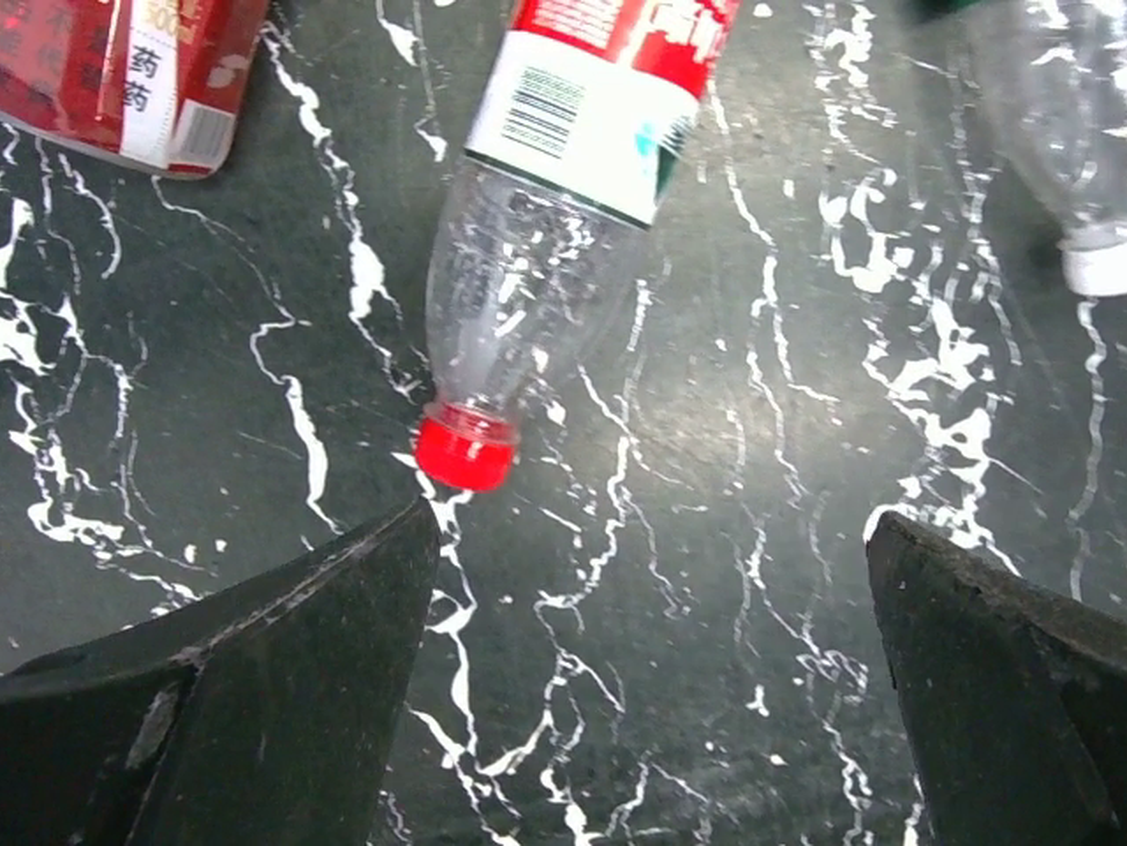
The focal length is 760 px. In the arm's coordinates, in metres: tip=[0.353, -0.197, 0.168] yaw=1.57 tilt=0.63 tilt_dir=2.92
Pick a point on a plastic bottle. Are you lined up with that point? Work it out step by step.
Plastic bottle: at (587, 113)
Going straight down, the gripper lands at: (595, 379)
Offset right in the picture ≈ -0.005 m
Offset up in the picture ≈ 0.087 m
Picture right, in the arm's axes = (cos(yaw), sin(yaw)) = (cos(1.57), sin(1.57)) = (0.001, 1.000)
Picture up, in the arm's axes = (-sin(yaw), cos(yaw)) = (-1.000, 0.001)
Move = offset right × picture right + offset up × picture up = -0.005 × (0.001, 1.000) + 0.087 × (-1.000, 0.001) = (-0.087, -0.005) m
Target = tip + move = (0.353, -0.197) + (-0.087, -0.005) = (0.266, -0.202) m
Length of the move = √((-0.087)² + (-0.005)²) = 0.087 m
Lined up (within 0.02 m)? 0.087 ≥ 0.02, so no
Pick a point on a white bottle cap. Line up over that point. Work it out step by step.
White bottle cap: at (1110, 272)
Going straight down, the gripper lands at: (595, 379)
Offset right in the picture ≈ 0.181 m
Offset up in the picture ≈ 0.041 m
Picture right, in the arm's axes = (cos(yaw), sin(yaw)) = (cos(1.57), sin(1.57)) = (0.001, 1.000)
Picture up, in the arm's axes = (-sin(yaw), cos(yaw)) = (-1.000, 0.001)
Move = offset right × picture right + offset up × picture up = 0.181 × (0.001, 1.000) + 0.041 × (-1.000, 0.001) = (-0.041, 0.181) m
Target = tip + move = (0.353, -0.197) + (-0.041, 0.181) = (0.312, -0.016) m
Length of the move = √((-0.041)² + 0.181²) = 0.186 m
Already lined up (within 0.02 m)? 0.186 ≥ 0.02, so no
